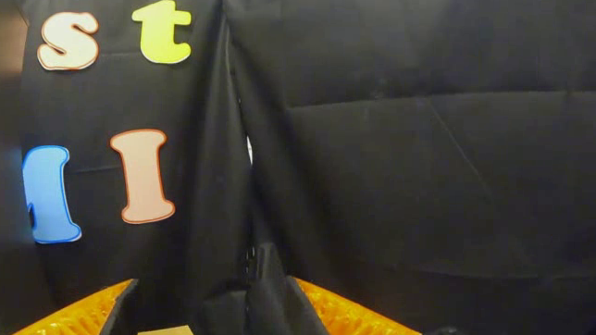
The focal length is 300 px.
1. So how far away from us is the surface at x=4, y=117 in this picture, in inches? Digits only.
11.5
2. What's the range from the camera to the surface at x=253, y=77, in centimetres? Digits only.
89.8
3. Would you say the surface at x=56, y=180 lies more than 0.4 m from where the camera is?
Yep
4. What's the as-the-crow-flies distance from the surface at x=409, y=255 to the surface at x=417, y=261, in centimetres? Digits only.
2.4
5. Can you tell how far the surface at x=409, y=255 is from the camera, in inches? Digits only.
22.4
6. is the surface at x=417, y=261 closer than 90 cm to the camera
Yep
